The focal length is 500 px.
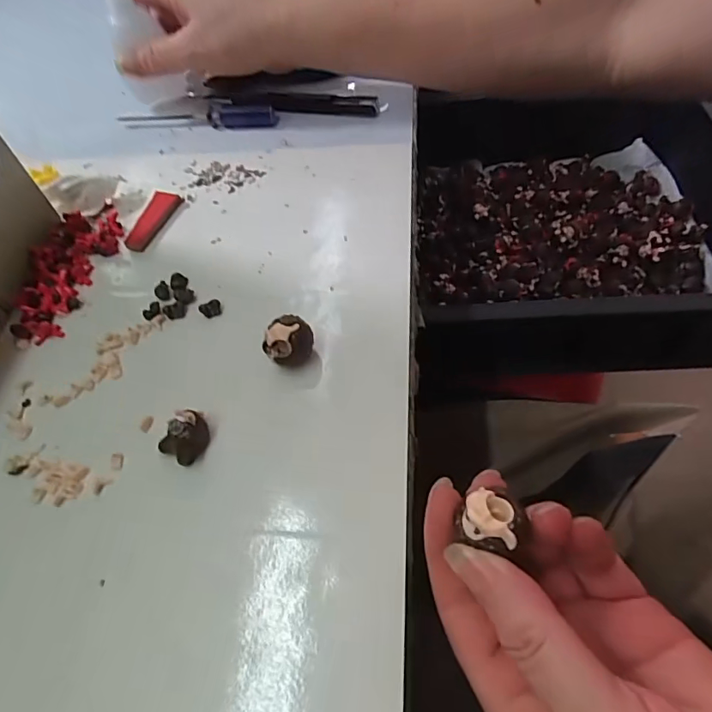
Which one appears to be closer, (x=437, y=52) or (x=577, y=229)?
(x=437, y=52)

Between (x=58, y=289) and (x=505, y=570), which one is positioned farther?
(x=58, y=289)

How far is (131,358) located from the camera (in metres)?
0.27

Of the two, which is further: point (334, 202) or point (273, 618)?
point (334, 202)

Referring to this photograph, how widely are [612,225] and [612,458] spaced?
1.482 ft

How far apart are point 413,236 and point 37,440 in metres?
0.24

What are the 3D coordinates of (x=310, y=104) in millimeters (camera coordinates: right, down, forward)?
(-34, -190, 374)

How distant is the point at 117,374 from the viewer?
0.862 feet

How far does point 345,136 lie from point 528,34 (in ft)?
0.43

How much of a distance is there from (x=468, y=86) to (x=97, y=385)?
29.4 cm

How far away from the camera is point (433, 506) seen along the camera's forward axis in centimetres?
18.2

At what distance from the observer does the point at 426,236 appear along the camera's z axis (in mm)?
663

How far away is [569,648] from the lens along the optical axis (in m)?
0.14

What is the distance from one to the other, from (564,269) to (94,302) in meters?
0.53

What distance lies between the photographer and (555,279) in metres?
0.61

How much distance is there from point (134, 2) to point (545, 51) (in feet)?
0.91

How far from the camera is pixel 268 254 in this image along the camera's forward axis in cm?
30.1

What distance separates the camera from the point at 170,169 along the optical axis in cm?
35.5

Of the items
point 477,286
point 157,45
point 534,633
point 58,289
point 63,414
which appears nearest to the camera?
point 534,633

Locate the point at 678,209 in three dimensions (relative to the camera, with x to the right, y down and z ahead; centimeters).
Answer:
(42.2, -19.1, 64.9)

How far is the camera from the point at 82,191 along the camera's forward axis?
0.32 meters

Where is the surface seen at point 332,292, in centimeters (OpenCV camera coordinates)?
(-1.3, -3.6, 28.1)

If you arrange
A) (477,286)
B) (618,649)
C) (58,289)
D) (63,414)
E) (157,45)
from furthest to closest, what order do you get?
1. (477,286)
2. (157,45)
3. (58,289)
4. (63,414)
5. (618,649)
